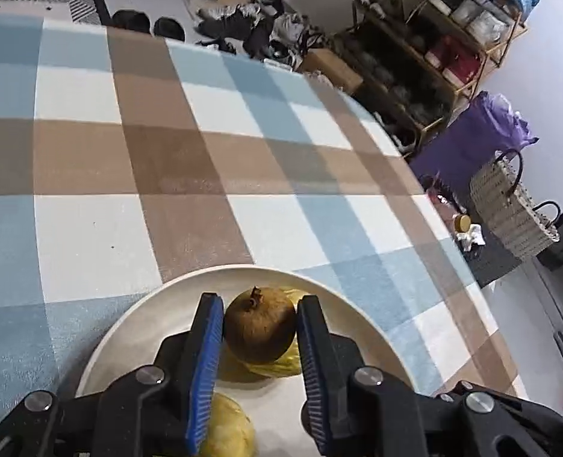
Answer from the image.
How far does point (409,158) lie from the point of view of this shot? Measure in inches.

About 60.1 in.

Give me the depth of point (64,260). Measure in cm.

About 16.7 cm.

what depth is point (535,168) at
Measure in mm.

About 1305 mm.

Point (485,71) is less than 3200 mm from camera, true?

Yes.

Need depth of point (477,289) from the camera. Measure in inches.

About 15.8 in.

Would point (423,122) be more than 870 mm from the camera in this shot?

Yes.

